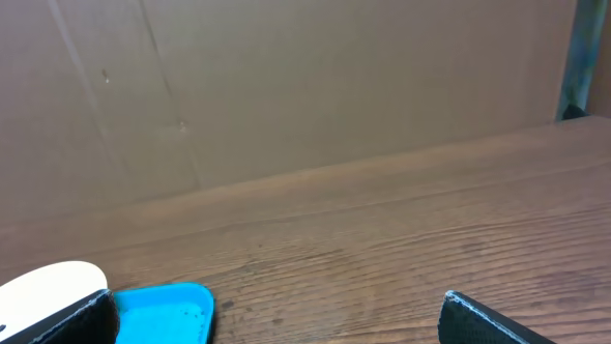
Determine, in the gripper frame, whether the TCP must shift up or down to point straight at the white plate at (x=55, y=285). down
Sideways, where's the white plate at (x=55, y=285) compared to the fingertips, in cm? 27.2 centimeters to the left
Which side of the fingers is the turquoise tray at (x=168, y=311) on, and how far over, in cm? 11.8 centimeters to the left
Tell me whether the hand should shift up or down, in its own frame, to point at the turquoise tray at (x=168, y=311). down
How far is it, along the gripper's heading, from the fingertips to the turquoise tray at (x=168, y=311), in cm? 19.8 centimeters
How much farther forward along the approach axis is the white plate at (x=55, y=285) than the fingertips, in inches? 9.7 inches
